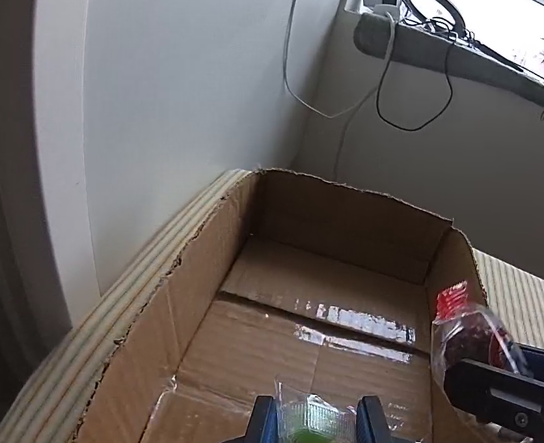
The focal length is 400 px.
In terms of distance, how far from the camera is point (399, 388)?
0.723 feet

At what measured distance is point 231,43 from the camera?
35.2cm

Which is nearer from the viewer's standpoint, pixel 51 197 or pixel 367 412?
pixel 367 412

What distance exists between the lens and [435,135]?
0.712 m

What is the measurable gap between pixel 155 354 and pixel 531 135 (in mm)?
751

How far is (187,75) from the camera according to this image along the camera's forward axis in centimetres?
29.9

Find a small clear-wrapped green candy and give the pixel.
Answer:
(308, 424)

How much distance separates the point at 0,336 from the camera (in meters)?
0.286

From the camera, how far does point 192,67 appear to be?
0.302 m

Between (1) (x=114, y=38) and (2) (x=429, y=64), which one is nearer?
(1) (x=114, y=38)

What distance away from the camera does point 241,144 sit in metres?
0.484

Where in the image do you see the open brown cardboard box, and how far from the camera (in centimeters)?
(189, 277), 21.4 centimeters

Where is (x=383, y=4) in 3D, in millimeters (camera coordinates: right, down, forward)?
(215, -473, 740)

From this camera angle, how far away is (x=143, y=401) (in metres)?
0.167

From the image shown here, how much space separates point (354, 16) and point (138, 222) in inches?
23.19

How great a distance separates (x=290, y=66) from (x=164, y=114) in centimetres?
31.3

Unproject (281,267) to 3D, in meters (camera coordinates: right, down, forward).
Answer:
(0.007, 0.034, 0.301)

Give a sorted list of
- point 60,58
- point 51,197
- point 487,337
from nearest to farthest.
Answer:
point 487,337 < point 60,58 < point 51,197

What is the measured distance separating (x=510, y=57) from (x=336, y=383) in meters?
1.439
